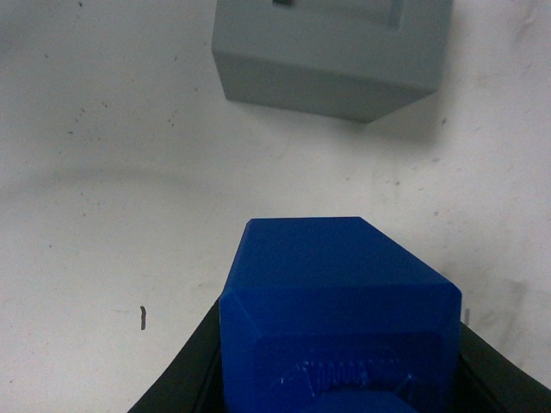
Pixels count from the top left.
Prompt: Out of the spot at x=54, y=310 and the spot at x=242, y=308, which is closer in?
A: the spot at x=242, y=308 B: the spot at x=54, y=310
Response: A: the spot at x=242, y=308

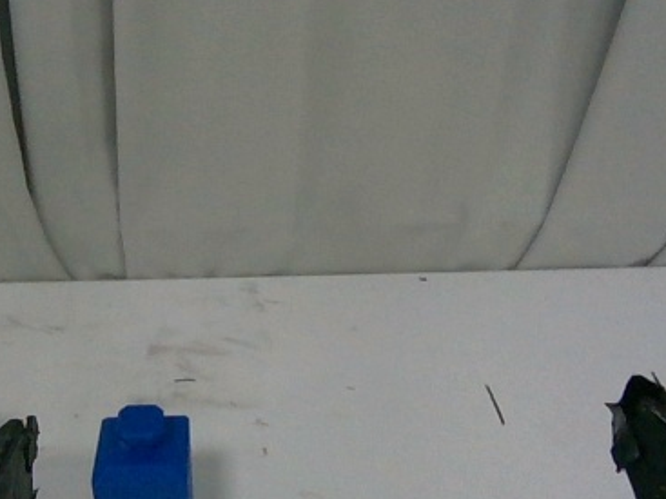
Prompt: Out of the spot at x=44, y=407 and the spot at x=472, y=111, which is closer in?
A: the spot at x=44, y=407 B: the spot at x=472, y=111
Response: A: the spot at x=44, y=407

